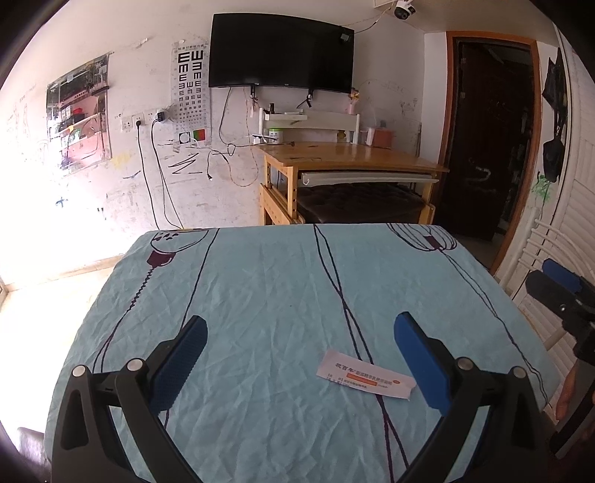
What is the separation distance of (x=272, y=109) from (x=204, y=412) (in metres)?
1.413

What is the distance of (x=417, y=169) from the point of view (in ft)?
3.820

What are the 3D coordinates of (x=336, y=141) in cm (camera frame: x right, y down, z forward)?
(28.2, -83.5, 154.7)

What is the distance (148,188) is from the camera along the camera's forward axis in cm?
123.3

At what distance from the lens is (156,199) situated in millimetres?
1290

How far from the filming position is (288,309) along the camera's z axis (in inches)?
8.88

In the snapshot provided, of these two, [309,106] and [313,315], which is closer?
[313,315]

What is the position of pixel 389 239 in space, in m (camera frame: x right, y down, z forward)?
(0.147, -0.021, 0.348)

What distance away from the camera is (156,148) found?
1.126m

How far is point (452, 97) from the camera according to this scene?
4.108ft

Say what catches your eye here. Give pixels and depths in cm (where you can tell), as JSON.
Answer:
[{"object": "wall TV", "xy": [281, 55]}, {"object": "wooden desk", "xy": [353, 156]}, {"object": "light-blue tablecloth", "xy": [282, 290], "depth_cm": 24.9}, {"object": "dark doorway", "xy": [490, 141]}]

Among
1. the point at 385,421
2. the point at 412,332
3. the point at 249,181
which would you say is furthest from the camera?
the point at 249,181

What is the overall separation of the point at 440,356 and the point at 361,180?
1066 mm

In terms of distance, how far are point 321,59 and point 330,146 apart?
657 millimetres

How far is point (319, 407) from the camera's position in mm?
141

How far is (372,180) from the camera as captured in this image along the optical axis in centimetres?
105.0

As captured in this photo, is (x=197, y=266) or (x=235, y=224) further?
(x=235, y=224)

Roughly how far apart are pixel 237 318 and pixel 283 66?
150.8cm
